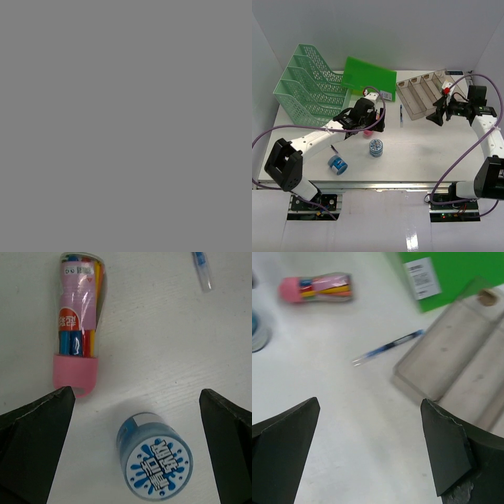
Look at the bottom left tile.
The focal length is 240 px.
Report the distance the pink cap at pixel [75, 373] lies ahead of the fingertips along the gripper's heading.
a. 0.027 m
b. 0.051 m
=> b.
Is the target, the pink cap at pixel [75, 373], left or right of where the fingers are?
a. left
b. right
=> a.
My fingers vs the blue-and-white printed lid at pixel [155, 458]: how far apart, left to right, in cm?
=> 1.6 cm right
